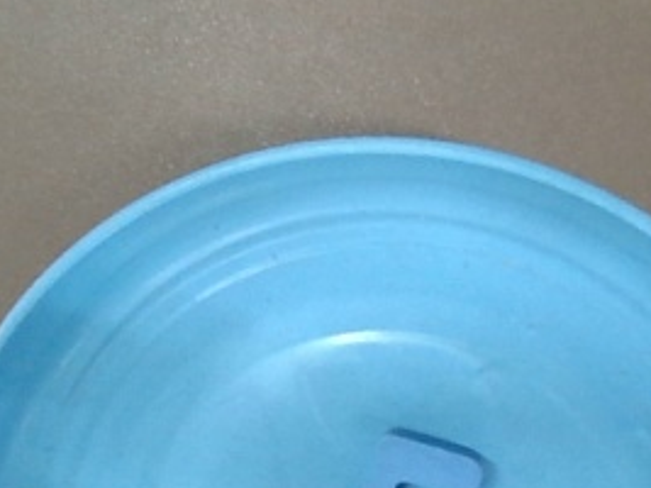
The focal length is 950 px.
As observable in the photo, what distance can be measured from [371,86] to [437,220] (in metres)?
0.035

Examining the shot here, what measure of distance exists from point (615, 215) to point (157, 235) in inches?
3.64

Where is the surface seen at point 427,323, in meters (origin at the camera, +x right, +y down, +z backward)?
(0.022, 0.017, -0.199)

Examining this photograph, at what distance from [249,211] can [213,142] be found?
0.082 ft

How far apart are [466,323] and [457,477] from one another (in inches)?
1.28

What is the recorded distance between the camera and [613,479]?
192 millimetres

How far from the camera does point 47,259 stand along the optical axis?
22.5 cm

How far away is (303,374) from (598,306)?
0.065 m

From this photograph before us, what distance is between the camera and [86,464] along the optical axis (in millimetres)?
211

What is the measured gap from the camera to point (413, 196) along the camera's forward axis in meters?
0.193

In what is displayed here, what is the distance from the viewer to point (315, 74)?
211 millimetres

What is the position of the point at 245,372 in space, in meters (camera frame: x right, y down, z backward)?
(-0.017, 0.028, -0.208)

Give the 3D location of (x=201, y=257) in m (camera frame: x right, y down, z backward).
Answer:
(-0.026, 0.003, -0.203)

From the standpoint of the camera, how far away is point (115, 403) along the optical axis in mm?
209

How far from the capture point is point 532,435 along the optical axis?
196 mm

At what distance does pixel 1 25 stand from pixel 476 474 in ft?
0.483

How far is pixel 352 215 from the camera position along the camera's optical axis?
198 millimetres

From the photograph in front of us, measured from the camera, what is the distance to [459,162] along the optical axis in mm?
183
